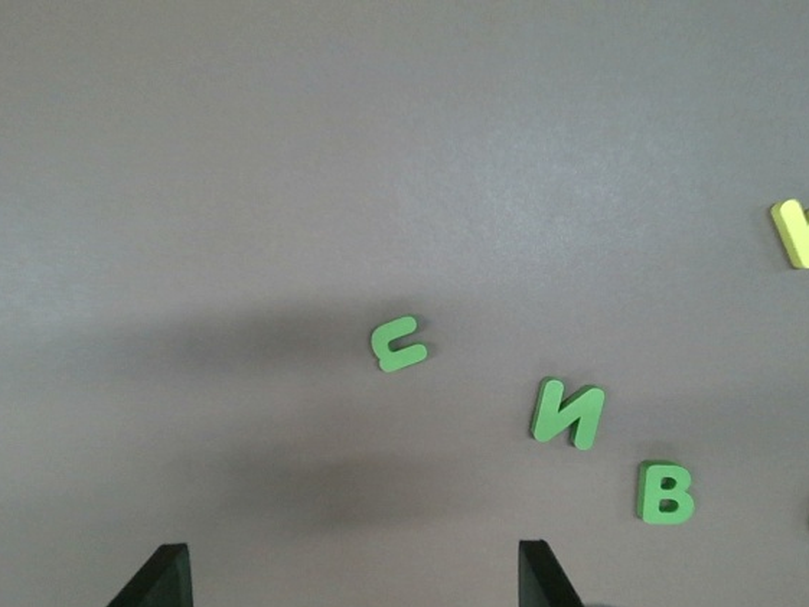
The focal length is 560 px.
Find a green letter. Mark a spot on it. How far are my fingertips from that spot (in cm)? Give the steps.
Where the fingertips would meet: at (355, 551), depth ≈ 16.4 cm
Green letter: at (580, 411), depth ≈ 27.2 cm
Forward = object depth − fingertip depth = 27.2 − 16.4 = 10.8 cm
Right of the fingertips ≈ 10.3 cm
Down from the fingertips ≈ -2.9 cm
Distance = √(forward² + right² + down²) = √(10.8² + 10.3² + (-2.9)²) = 15.2 cm
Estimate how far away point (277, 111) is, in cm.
26.6
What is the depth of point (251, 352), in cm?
28.4
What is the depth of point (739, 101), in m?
0.255
